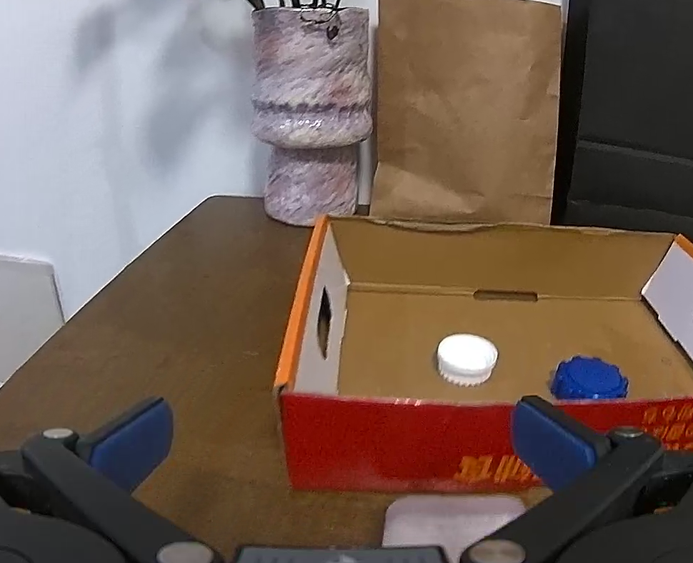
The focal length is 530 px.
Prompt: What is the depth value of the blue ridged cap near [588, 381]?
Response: 12.9 in

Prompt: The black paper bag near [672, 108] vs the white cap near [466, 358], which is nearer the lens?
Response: the white cap

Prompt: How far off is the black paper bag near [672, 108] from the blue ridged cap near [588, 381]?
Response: 13.1 in

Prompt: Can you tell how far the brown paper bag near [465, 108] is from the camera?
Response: 21.7 in

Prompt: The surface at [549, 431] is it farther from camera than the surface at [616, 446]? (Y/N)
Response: Y

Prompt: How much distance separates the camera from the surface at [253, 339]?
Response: 15.8 in

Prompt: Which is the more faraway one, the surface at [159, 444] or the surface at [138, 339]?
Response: the surface at [138, 339]

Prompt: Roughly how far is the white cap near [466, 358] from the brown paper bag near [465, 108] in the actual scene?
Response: 12.3 in

